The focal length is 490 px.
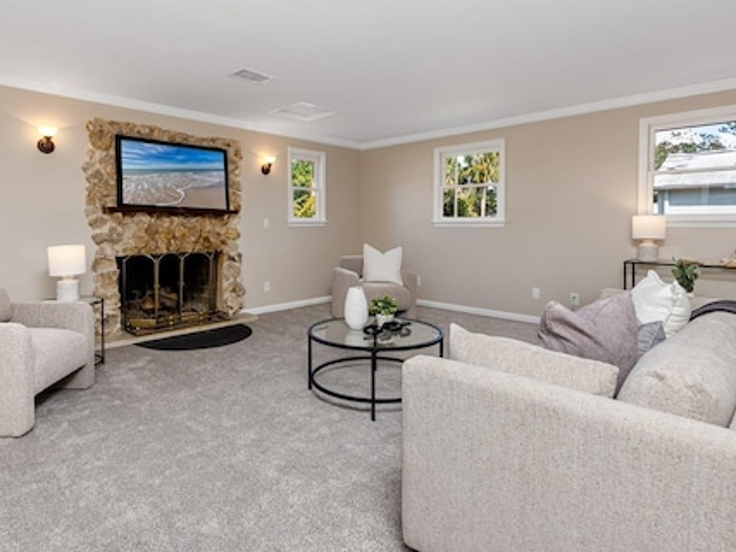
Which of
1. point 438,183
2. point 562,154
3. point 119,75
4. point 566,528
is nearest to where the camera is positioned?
point 566,528

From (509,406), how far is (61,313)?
3179mm

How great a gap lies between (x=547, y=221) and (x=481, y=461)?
490 centimetres

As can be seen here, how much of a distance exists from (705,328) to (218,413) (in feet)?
8.14

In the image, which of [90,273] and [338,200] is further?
[338,200]

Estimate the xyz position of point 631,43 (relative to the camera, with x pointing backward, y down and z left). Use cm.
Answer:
(-369, -166, -187)

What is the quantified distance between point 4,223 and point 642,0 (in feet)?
16.5

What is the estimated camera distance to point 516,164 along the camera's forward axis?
237 inches

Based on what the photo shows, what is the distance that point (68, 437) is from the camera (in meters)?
2.53

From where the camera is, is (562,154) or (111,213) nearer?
(111,213)

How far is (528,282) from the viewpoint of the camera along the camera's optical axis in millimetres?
5985

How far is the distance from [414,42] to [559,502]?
3156 mm

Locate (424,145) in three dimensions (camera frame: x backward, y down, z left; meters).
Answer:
(-6.85, -1.79, -0.76)

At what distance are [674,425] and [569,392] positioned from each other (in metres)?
0.22

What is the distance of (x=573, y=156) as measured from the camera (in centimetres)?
557

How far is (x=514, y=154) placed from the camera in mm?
6027

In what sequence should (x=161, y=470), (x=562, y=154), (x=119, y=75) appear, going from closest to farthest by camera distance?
1. (x=161, y=470)
2. (x=119, y=75)
3. (x=562, y=154)

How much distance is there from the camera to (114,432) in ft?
8.62

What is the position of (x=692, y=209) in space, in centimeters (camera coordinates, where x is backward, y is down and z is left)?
(-494, -63, -305)

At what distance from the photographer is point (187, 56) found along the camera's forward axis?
12.0 feet

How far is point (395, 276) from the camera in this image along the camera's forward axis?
5857 mm

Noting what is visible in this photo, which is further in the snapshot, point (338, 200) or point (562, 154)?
point (338, 200)

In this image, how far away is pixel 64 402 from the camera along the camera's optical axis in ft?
9.95
